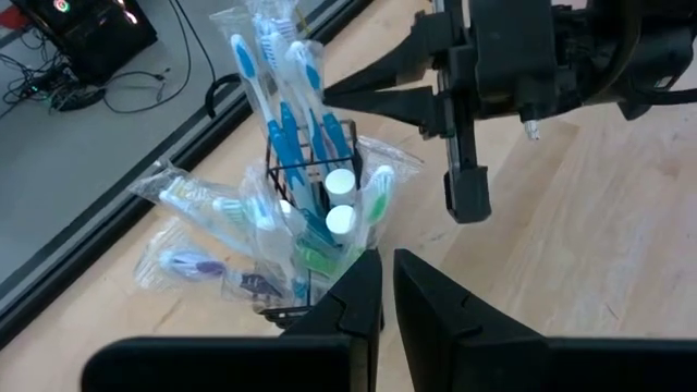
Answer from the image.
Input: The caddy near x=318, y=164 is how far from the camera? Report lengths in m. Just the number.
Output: 0.270
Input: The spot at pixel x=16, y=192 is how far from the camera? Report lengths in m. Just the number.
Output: 1.675
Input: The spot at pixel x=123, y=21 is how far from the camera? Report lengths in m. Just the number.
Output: 2.005
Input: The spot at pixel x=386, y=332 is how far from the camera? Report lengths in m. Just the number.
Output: 0.295
